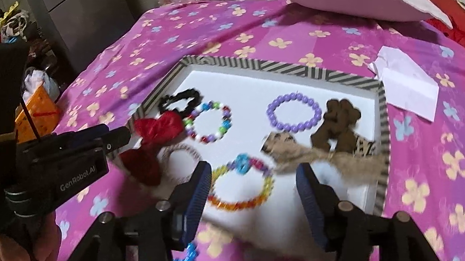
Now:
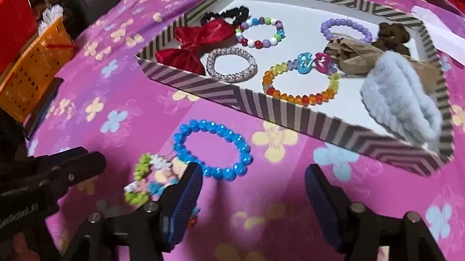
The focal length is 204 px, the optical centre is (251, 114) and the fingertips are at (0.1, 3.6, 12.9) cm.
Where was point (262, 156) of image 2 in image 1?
[205, 251]
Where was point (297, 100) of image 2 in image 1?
[231, 207]
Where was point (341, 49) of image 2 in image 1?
[275, 151]
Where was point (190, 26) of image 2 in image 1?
[147, 116]
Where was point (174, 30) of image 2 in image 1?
[133, 123]
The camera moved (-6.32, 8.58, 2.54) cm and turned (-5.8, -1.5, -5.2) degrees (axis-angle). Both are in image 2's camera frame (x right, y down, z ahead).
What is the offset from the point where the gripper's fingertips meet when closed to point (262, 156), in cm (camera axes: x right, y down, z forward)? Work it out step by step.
In image 1: (205, 251)
Lens distortion: too large to triangulate
Estimated depth ~ 15.9 cm
Right of the camera = (x - centre x) * depth / focal length = (262 - 251) * 15.9 / 204 = 0.9 cm
Down from the camera = (y - centre y) * depth / focal length = (156 - 114) * 15.9 / 204 = 3.3 cm
From the fingertips = (right, down, depth) - fingertips = (0.9, 3.3, 15.9) - (0.1, 3.6, 12.9) = (0.8, -0.3, 3.0) cm
If I closed now, would that point be between the fingertips? no
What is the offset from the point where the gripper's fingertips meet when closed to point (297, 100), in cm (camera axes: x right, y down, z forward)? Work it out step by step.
In image 1: (231, 207)
Lens distortion: too large to triangulate
Estimated depth ~ 17.6 cm
Right of the camera = (x - centre x) * depth / focal length = (297 - 251) * 17.6 / 204 = 4.0 cm
Down from the camera = (y - centre y) * depth / focal length = (100 - 114) * 17.6 / 204 = -1.2 cm
From the fingertips = (right, down, depth) - fingertips = (4.0, -1.2, 17.6) - (0.1, 3.6, 12.9) = (3.9, -4.8, 4.7) cm
If I closed now, would that point be between the fingertips? no
